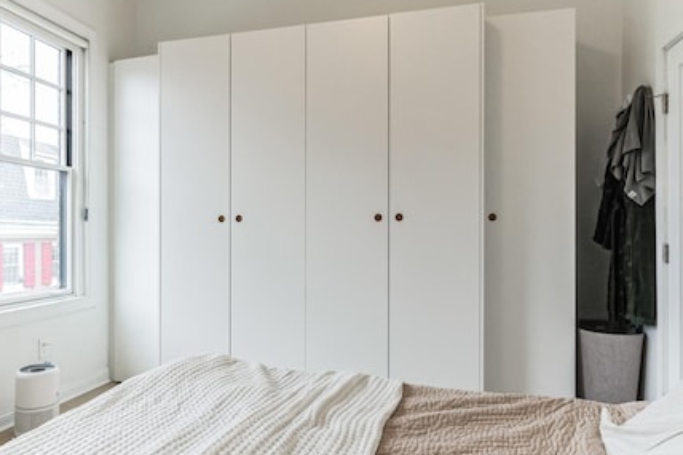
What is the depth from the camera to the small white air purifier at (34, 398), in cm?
259.8
